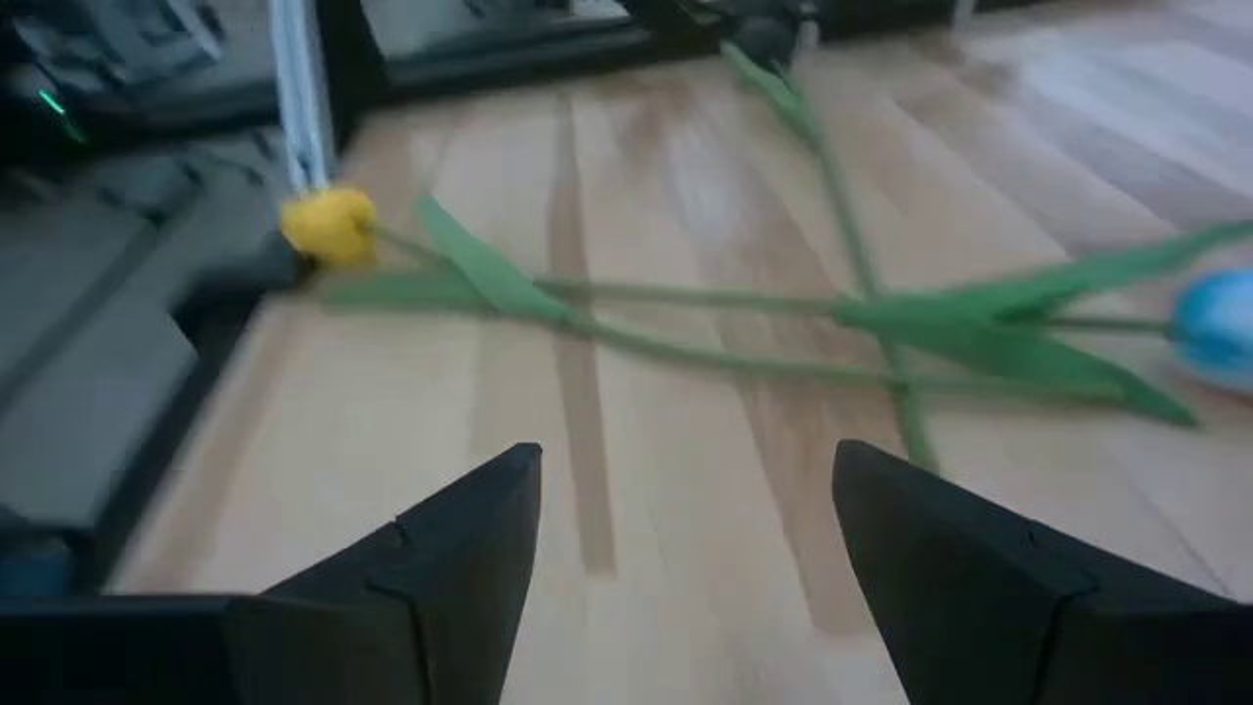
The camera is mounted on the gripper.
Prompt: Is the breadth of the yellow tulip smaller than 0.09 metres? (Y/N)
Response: Y

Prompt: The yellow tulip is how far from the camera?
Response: Depth: 0.275 metres.

